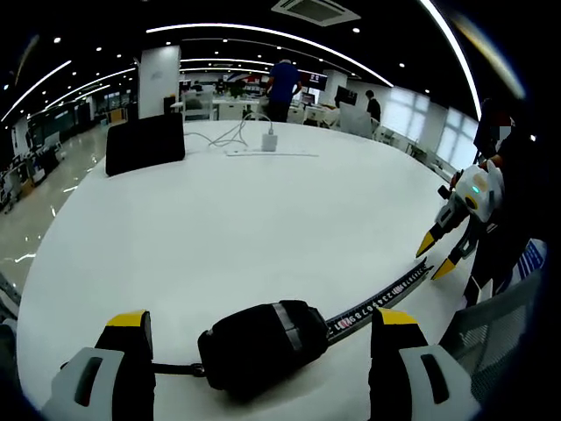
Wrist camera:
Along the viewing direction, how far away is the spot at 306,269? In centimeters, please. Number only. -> 22
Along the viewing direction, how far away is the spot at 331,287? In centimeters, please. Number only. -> 20
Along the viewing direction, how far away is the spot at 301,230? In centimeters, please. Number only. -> 28
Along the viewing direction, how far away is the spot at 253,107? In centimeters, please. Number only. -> 277
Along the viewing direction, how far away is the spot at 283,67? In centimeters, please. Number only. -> 206
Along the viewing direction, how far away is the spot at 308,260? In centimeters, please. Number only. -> 23
